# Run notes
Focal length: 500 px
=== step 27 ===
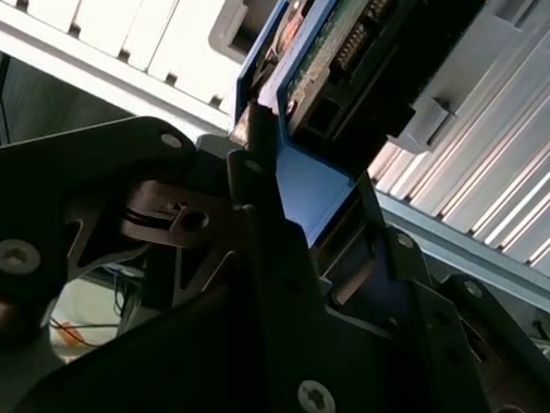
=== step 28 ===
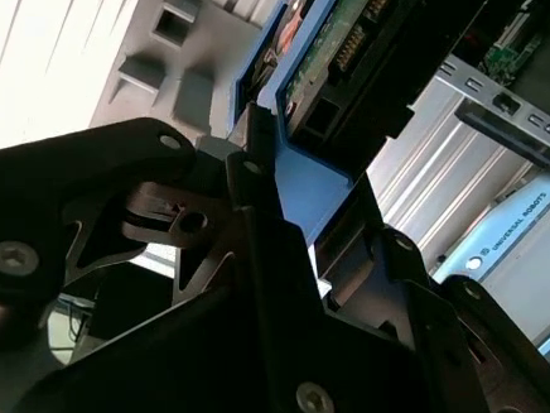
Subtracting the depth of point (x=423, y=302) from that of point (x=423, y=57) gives 26 mm.
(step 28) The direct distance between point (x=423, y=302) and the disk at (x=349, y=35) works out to 70 mm.
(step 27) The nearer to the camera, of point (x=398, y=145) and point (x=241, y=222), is point (x=241, y=222).
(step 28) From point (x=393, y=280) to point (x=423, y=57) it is 56 mm.
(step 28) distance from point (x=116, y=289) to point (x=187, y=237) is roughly 1356 mm
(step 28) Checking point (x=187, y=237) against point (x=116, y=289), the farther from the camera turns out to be point (x=116, y=289).
